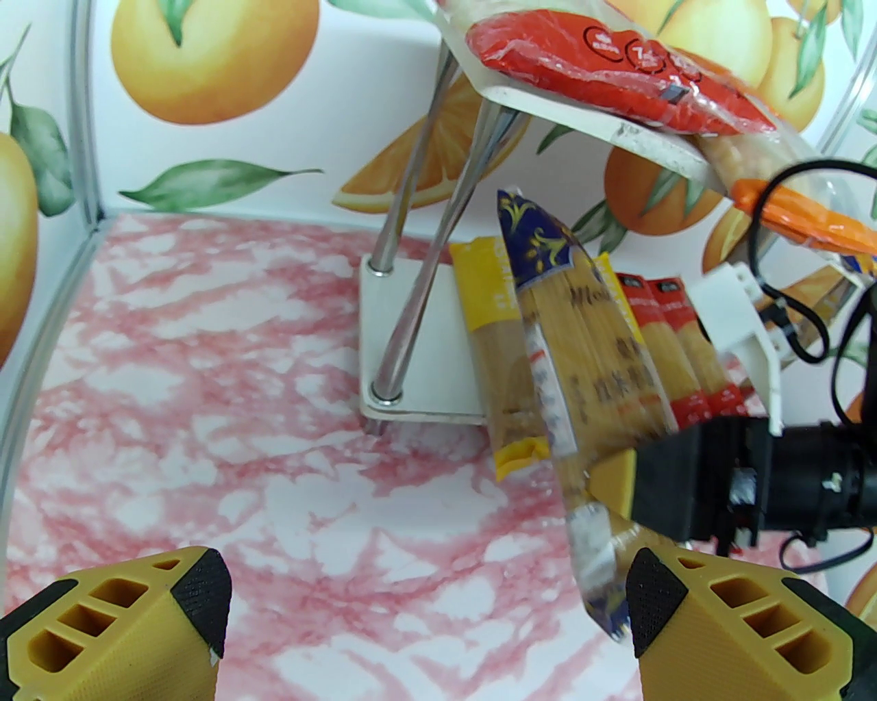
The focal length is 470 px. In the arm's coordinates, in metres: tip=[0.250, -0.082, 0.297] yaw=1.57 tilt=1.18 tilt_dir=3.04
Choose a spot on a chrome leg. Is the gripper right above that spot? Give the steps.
Chrome leg: at (391, 232)
Spot straight below the gripper: (314, 639)
Offset right in the picture ≈ 0.031 m
Offset up in the picture ≈ 0.356 m
Picture right, in the arm's axes = (cos(yaw), sin(yaw)) = (cos(1.57), sin(1.57)) = (0.001, 1.000)
Picture up, in the arm's axes = (-sin(yaw), cos(yaw)) = (-1.000, 0.001)
Move = offset right · picture right + offset up · picture up = 0.031 · (0.001, 1.000) + 0.356 · (-1.000, 0.001) = (-0.356, 0.031) m
Goal = tip + move = (0.250, -0.082) + (-0.356, 0.031) = (-0.106, -0.051) m
Distance to move = √((-0.356)² + 0.031²) = 0.357 m
Lined up (within 0.02 m)? 0.357 ≥ 0.02, so no
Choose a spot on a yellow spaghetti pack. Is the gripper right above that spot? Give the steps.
Yellow spaghetti pack: at (485, 283)
Spot straight below the gripper: (314, 639)
Offset right in the picture ≈ 0.138 m
Offset up in the picture ≈ 0.338 m
Picture right, in the arm's axes = (cos(yaw), sin(yaw)) = (cos(1.57), sin(1.57)) = (0.001, 1.000)
Picture up, in the arm's axes = (-sin(yaw), cos(yaw)) = (-1.000, 0.001)
Move = offset right · picture right + offset up · picture up = 0.138 · (0.001, 1.000) + 0.338 · (-1.000, 0.001) = (-0.338, 0.138) m
Goal = tip + move = (0.250, -0.082) + (-0.338, 0.138) = (-0.088, 0.056) m
Distance to move = √((-0.338)² + 0.138²) = 0.365 m
Lined up (within 0.02 m)? 0.365 ≥ 0.02, so no
